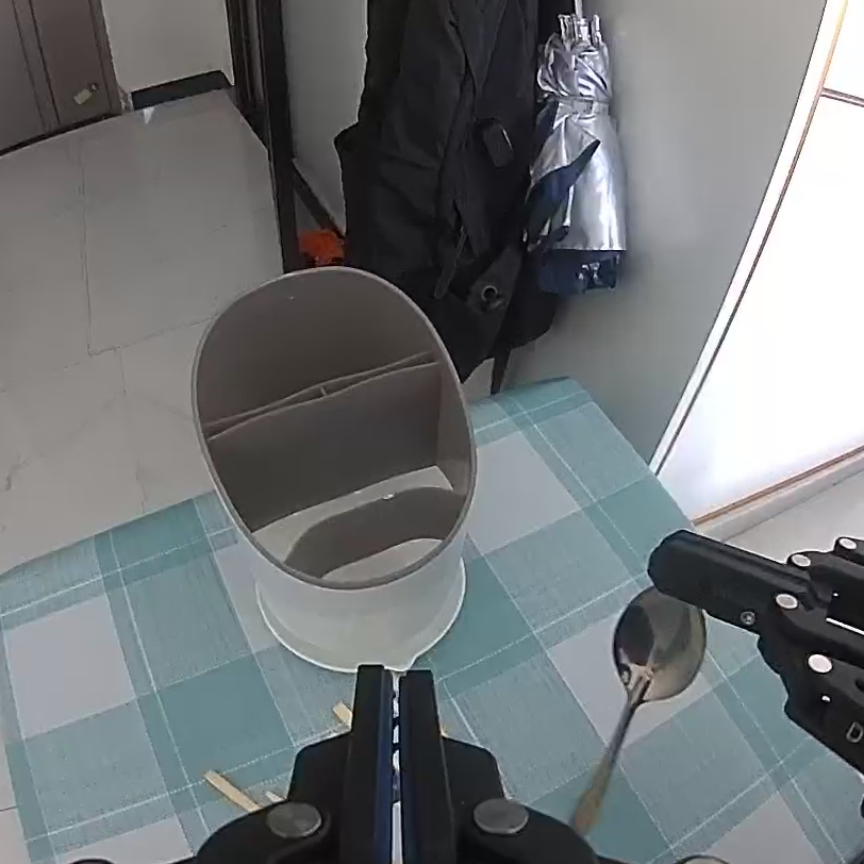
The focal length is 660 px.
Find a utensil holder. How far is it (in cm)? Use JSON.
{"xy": [336, 485], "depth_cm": 29.7}
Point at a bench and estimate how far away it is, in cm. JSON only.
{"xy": [92, 655], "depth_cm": 34.9}
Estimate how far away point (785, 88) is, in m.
0.27
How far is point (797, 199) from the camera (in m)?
0.34
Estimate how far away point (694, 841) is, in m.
0.29
